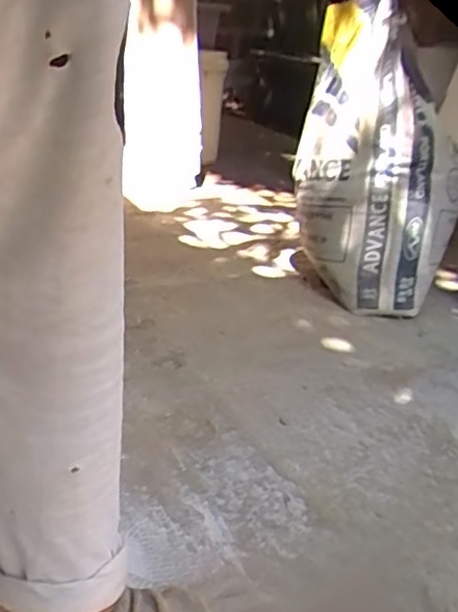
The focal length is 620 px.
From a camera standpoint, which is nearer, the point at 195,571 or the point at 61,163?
the point at 61,163

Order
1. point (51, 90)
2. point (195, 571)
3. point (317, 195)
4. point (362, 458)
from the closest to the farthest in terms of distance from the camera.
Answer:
point (51, 90) < point (195, 571) < point (362, 458) < point (317, 195)

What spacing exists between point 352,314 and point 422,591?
585 millimetres

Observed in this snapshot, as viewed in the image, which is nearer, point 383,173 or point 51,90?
point 51,90

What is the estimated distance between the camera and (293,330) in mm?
974

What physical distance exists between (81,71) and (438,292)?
103.4 cm

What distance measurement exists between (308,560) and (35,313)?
1.244 ft

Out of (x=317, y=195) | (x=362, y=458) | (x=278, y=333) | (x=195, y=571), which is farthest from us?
(x=317, y=195)

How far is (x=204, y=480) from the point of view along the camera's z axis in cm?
62.4

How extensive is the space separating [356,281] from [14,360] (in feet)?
2.695

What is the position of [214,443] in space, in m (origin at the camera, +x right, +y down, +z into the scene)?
(-0.016, 0.153, 0.683)

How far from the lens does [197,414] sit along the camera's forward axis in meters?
0.737

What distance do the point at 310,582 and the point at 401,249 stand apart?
631mm

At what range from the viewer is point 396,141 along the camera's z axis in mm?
977

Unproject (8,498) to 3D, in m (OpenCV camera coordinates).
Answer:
(-0.116, 0.101, 0.320)

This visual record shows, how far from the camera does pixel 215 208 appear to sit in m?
1.647

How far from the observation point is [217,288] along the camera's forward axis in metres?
1.130

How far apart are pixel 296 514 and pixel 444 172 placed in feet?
2.179

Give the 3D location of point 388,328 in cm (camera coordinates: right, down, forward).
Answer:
(25.6, 3.6, 99.5)

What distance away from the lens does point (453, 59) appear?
6.210 ft

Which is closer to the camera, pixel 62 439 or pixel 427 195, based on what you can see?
pixel 62 439

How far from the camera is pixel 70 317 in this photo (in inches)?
10.45

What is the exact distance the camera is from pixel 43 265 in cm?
25.0
